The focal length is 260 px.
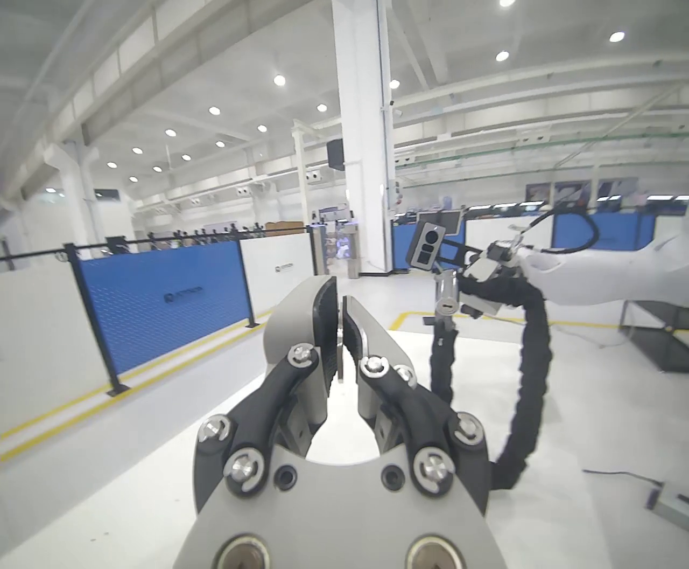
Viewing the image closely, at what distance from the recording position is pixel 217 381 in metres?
2.032

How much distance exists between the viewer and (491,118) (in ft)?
15.370

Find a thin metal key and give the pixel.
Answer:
(338, 346)

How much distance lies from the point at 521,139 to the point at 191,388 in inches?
257.63

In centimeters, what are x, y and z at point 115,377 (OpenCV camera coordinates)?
(-183.9, 66.0, 200.6)

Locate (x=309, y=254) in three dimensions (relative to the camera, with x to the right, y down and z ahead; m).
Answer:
(-0.475, -0.646, 3.938)

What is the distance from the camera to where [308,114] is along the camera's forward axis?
5.251 meters

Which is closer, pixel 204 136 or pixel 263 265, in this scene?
pixel 263 265

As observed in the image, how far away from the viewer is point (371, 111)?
158.25 inches

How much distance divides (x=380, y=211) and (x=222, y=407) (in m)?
4.512

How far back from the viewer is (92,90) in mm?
4432

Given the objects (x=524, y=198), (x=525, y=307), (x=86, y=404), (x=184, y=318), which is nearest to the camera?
(x=525, y=307)

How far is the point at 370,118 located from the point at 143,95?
4.465m

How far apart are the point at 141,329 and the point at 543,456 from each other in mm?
2746

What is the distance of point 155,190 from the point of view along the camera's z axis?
251.49 inches

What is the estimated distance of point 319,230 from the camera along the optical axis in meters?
3.892

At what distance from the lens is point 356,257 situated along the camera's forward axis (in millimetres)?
5036

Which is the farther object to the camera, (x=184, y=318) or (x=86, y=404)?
(x=184, y=318)
